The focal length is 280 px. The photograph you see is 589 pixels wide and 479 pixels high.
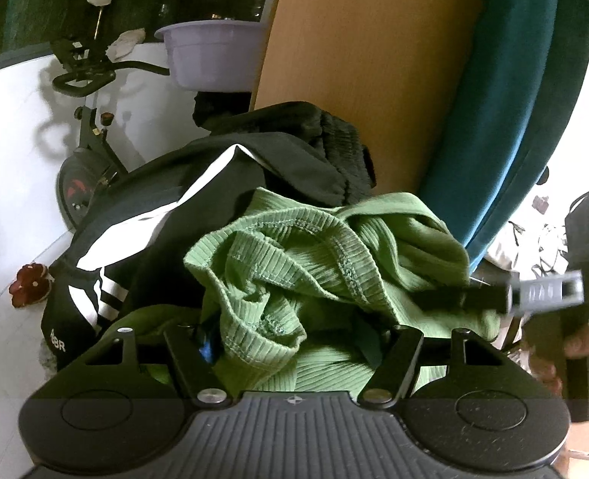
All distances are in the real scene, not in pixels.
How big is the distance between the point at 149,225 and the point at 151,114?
114.3cm

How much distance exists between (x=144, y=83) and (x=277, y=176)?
1148mm

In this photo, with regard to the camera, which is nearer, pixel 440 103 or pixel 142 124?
pixel 440 103

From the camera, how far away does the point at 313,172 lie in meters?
0.22

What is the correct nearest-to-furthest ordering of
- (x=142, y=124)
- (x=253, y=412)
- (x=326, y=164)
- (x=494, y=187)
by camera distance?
(x=253, y=412) < (x=326, y=164) < (x=494, y=187) < (x=142, y=124)

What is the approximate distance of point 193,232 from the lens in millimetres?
183

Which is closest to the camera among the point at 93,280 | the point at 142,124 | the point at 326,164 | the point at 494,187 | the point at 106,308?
the point at 93,280

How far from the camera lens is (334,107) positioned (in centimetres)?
33.6

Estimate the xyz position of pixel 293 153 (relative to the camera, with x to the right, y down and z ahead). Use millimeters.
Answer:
(-1, -68, 219)

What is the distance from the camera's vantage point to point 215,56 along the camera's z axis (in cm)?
52.4

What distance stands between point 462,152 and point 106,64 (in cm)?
103.7

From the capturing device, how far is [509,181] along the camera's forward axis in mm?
265

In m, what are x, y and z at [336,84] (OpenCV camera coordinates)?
(0.053, -0.196, 0.319)

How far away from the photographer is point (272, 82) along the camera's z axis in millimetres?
346

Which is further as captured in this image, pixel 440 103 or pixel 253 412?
pixel 440 103

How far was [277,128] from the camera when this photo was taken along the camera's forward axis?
0.32 meters

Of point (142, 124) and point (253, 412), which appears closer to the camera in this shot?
point (253, 412)

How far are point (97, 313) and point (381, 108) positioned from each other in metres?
0.36

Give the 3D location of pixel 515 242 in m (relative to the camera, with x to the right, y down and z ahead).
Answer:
(0.450, 0.002, 0.448)

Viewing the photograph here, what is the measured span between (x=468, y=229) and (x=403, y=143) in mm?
133

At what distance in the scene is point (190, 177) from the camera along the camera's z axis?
19.7cm

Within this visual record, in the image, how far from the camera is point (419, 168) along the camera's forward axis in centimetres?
33.8

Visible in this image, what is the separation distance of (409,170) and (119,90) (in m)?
1.24
